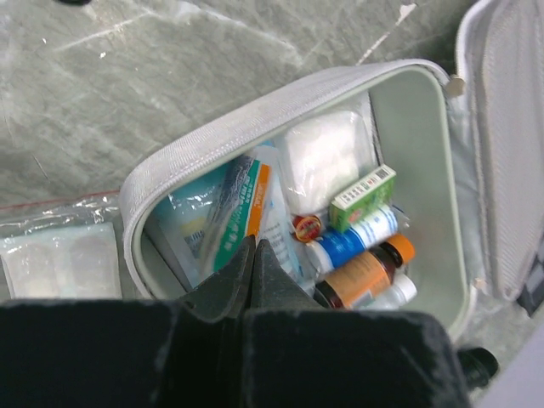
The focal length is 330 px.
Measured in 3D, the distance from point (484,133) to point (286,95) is one hundred thirty-five millimetres.
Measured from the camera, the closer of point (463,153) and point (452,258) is point (463,153).
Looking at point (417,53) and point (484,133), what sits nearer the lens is point (484,133).
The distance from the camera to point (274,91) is two hundred forty-three millimetres.
